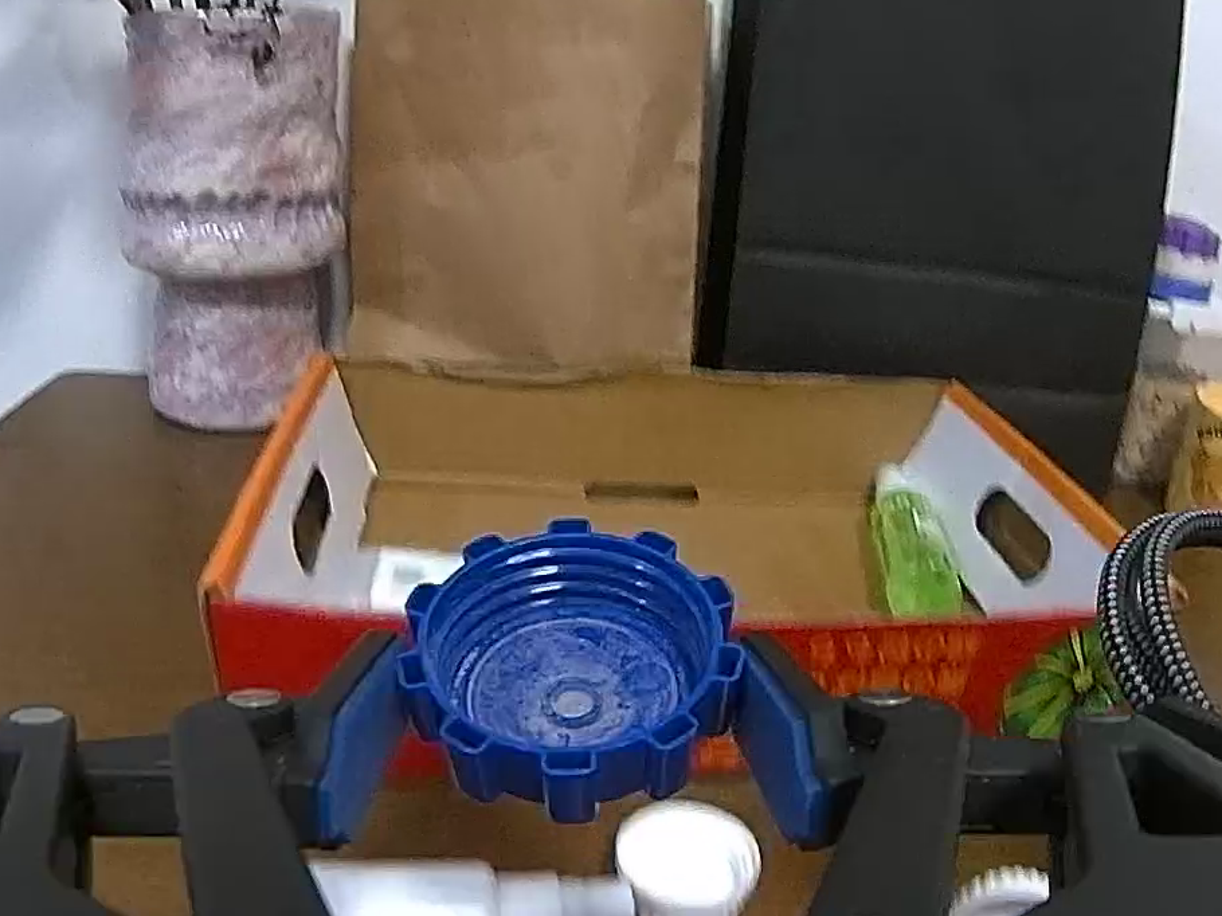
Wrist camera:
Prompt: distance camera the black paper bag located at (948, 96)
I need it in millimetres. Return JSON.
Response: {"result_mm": 489}

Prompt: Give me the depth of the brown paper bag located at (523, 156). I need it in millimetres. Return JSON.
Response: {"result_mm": 551}

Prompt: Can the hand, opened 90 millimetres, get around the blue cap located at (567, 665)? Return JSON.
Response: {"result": true}

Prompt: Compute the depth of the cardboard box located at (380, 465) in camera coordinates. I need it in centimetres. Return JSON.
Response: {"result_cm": 50.6}

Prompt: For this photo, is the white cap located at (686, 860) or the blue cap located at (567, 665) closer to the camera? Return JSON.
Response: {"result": "blue cap"}

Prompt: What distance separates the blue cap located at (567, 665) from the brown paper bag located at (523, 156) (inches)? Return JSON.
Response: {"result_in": 17.1}

